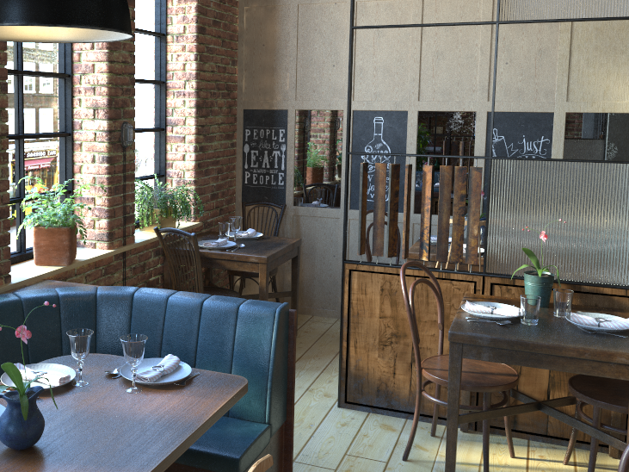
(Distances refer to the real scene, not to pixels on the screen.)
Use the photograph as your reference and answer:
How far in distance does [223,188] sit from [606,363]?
11.2ft

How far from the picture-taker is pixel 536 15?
381cm

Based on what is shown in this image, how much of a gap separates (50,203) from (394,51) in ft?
9.79

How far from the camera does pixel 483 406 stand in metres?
3.58

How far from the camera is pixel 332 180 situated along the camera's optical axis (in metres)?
6.01

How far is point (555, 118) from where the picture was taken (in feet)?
18.1

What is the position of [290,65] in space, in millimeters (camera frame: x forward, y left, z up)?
(5946, 190, 1338)

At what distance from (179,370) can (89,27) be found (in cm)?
146

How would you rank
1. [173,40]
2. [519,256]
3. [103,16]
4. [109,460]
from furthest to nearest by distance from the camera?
[173,40] → [519,256] → [109,460] → [103,16]

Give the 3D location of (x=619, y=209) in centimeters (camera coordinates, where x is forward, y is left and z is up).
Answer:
(386, -143, 13)

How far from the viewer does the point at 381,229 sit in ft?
13.7

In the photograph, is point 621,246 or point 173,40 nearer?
point 621,246

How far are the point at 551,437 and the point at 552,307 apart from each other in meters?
0.70

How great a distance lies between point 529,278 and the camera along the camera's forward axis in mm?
3831

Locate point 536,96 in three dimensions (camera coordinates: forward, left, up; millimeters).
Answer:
(5519, -1525, 980)

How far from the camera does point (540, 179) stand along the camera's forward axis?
3.93 m

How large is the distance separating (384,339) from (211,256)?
131cm

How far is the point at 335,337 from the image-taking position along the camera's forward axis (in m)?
5.68

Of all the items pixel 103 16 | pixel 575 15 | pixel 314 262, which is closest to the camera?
pixel 103 16

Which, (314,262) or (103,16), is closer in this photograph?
(103,16)

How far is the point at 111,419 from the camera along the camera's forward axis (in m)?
2.41

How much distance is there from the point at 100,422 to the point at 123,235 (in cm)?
224
